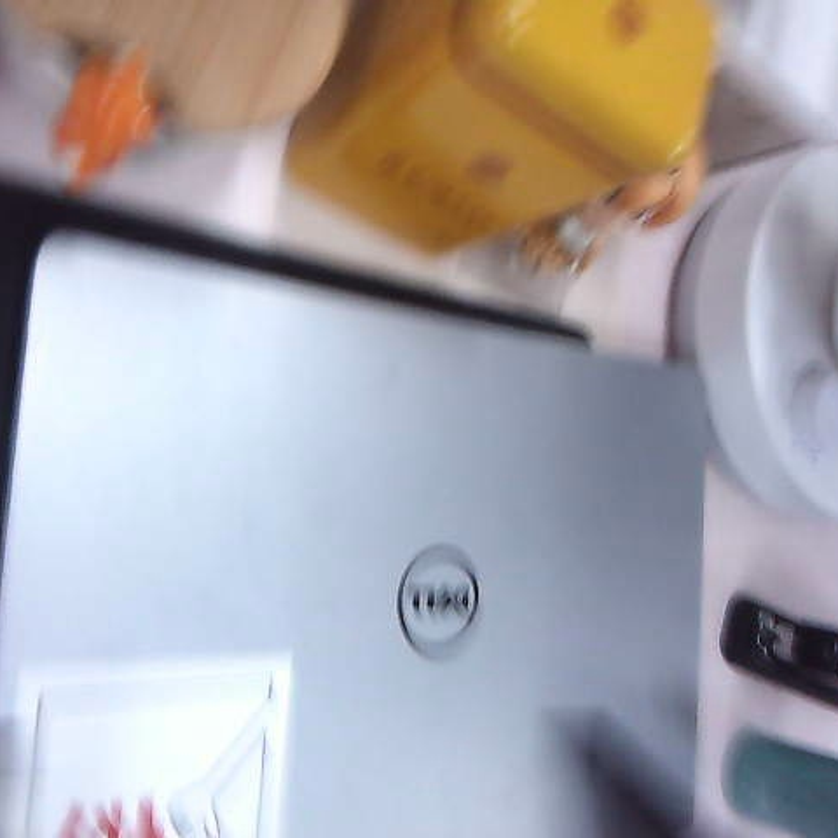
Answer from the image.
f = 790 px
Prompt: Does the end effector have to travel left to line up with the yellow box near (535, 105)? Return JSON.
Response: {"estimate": false}

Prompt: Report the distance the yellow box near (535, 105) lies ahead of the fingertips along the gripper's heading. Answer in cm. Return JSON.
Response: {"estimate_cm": 17.7}

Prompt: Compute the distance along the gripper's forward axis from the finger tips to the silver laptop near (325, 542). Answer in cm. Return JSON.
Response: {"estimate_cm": 16.8}

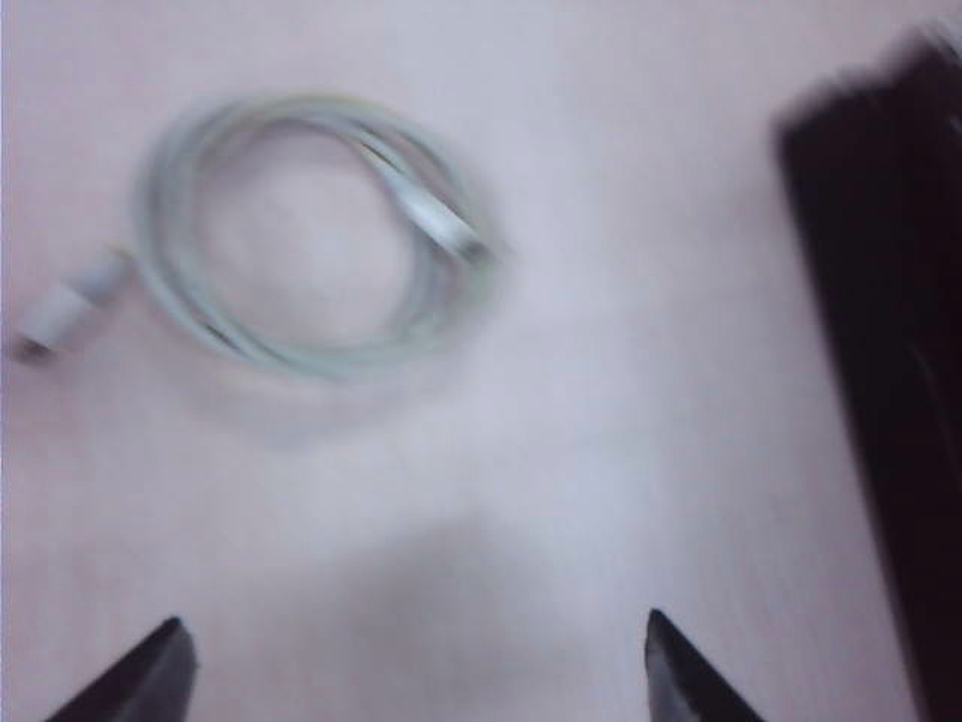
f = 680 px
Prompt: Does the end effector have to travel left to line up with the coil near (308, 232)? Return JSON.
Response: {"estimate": true}

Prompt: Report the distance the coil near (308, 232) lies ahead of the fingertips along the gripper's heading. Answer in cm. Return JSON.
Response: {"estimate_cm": 10.5}

